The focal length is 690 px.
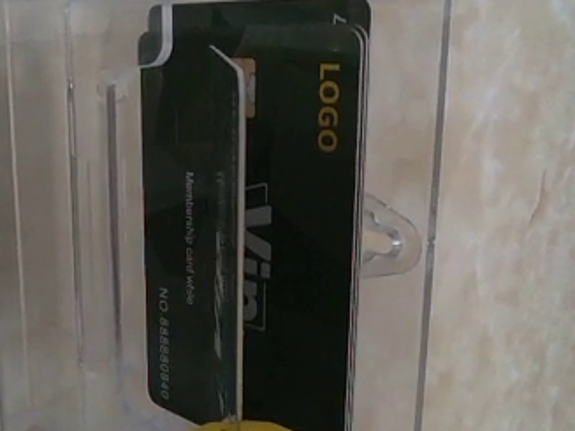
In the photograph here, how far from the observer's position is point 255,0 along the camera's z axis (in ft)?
0.403

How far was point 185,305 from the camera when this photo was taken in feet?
0.478

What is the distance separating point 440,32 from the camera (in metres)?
0.284

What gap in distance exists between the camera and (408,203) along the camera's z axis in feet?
0.957

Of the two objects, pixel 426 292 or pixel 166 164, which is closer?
pixel 166 164

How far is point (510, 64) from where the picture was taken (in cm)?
32.2

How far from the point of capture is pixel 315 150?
0.120 metres

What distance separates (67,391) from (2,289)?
0.031 metres

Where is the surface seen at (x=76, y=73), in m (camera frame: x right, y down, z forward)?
(-0.042, -0.029, 0.136)

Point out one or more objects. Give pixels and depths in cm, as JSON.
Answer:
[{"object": "black card", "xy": [192, 278], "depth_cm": 14.4}]

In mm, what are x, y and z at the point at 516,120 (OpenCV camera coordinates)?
(108, -45, 335)

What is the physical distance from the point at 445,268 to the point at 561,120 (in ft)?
0.362

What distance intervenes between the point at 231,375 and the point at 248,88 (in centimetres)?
5.6

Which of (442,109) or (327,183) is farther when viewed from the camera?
(442,109)

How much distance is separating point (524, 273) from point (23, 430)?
0.290 m

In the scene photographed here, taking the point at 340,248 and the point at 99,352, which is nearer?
the point at 340,248

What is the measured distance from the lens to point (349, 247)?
0.395 ft

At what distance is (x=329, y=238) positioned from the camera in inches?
4.81
